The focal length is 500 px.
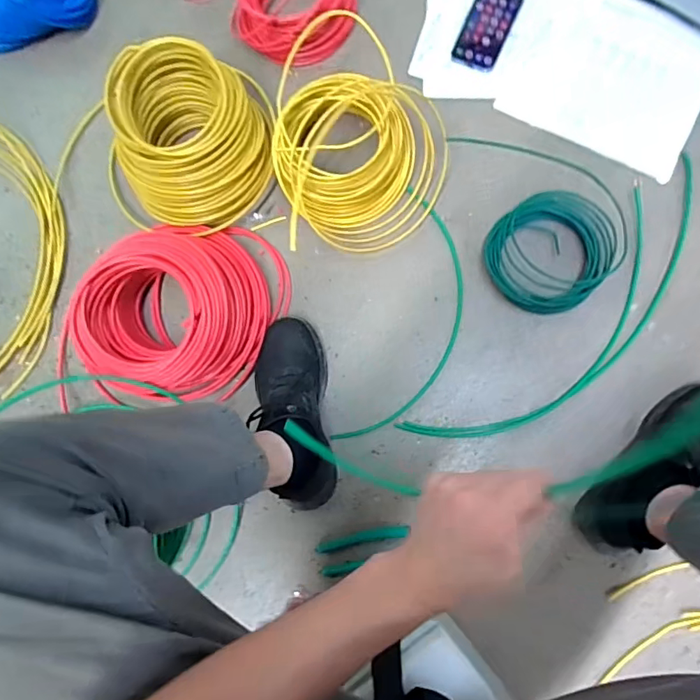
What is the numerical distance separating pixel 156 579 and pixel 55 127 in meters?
0.81

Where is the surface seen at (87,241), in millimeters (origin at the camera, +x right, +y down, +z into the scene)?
(-441, -181, 859)

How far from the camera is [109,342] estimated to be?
0.71 m

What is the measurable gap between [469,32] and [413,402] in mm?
611

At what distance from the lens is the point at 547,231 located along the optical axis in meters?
0.76

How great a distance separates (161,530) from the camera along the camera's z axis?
42.9 centimetres

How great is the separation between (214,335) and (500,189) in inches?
19.36

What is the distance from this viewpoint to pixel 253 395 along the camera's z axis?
0.78 m

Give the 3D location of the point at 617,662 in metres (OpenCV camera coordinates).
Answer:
(0.363, 0.425, 0.652)

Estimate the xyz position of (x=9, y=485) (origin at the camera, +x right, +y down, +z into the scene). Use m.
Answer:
(-0.212, 0.085, 0.316)

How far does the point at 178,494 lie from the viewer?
45.0 cm

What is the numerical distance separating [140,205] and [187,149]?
150mm

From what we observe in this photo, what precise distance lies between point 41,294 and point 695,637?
1.10m

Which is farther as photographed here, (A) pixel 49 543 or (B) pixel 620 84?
(B) pixel 620 84

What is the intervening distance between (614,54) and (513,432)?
615mm

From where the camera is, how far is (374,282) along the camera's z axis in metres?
0.79

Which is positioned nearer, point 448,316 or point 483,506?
point 483,506

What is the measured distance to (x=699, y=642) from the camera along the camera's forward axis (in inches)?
25.50

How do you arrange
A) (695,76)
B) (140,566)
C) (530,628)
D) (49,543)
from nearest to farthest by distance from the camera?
(49,543), (140,566), (530,628), (695,76)

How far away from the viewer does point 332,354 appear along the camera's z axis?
778 millimetres

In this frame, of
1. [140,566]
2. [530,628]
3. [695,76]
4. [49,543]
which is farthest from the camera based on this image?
[695,76]

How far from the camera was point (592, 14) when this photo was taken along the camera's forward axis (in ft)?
2.62

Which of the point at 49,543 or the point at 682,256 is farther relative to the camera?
the point at 682,256
